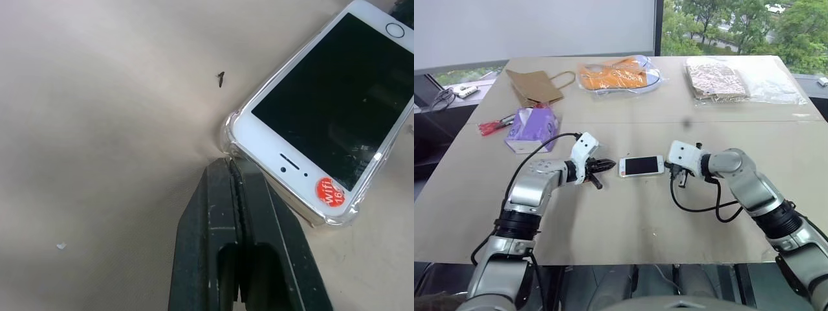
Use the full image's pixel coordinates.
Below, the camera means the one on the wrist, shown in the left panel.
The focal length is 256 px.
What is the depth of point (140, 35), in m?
0.121
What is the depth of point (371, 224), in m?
0.106
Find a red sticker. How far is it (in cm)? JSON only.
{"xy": [332, 190], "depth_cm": 9.9}
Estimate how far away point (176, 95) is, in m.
0.113
